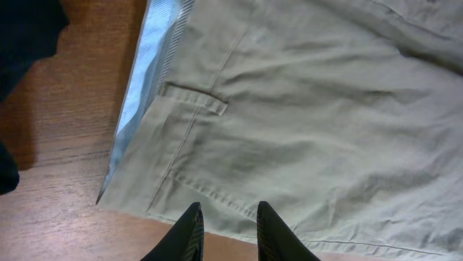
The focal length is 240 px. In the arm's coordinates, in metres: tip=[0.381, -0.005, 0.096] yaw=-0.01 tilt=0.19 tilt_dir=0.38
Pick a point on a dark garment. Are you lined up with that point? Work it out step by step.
Dark garment: pixel (21, 29)
Where the gripper would land: (208, 123)
Error right in the picture ~ -0.104 m
Error up in the picture ~ 0.071 m
Picture right, in the arm's axes = (cos(yaw), sin(yaw)) = (cos(-0.01), sin(-0.01)) = (1.000, -0.010)
Picture up, in the arm's axes = (-sin(yaw), cos(yaw)) = (0.010, 1.000)
Move = error right * picture right + error up * picture up = -0.104 * (1.000, -0.010) + 0.071 * (0.010, 1.000) = (-0.103, 0.072) m
New position = tip + move = (0.381, -0.005) + (-0.103, 0.072) = (0.278, 0.067) m
Distance to move = sqrt((-0.103)**2 + 0.072**2) = 0.126 m
Lined up (within 0.02 m)? 0.126 >= 0.02, so no
